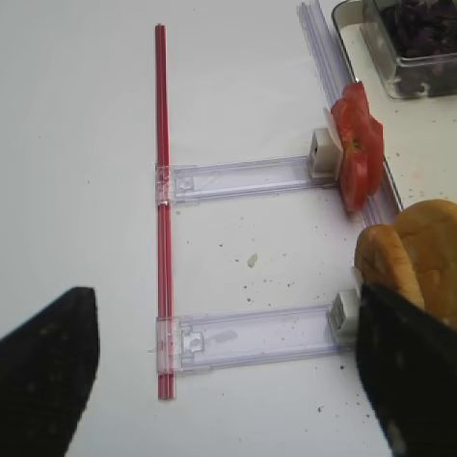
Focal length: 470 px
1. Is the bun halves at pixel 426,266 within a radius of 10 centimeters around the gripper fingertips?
no
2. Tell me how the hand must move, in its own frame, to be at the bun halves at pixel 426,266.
right 12.2 centimeters, down 6.6 centimeters, forward 15.0 centimeters
